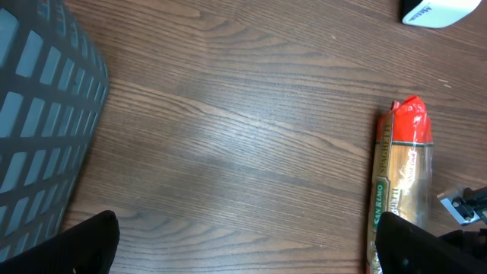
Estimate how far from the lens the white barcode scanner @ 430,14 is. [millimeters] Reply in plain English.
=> The white barcode scanner @ 430,14 appears at a camera distance of 368 millimeters.
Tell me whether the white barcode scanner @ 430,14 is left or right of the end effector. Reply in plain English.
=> From the hand's current position, the white barcode scanner @ 430,14 is to the right.
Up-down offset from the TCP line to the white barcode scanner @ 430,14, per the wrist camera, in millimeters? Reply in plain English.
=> Aligning the fingers with the white barcode scanner @ 430,14, as seen in the wrist camera, takes a vertical move of 77 millimeters up.
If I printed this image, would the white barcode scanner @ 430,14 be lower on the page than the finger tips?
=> No.
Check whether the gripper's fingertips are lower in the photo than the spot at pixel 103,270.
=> No.
